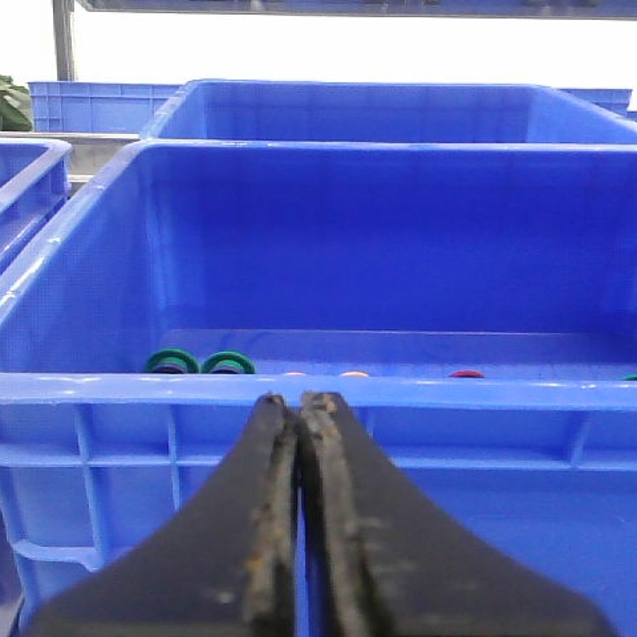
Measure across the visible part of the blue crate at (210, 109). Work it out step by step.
Physical size ≈ 42.2 cm
Edges: (161, 109), (616, 116)
Size in pixels = sqrt((616 - 161)^2 + (116 - 109)^2) = 455 px
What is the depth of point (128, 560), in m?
0.066
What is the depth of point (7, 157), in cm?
48.2
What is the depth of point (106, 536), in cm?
23.4
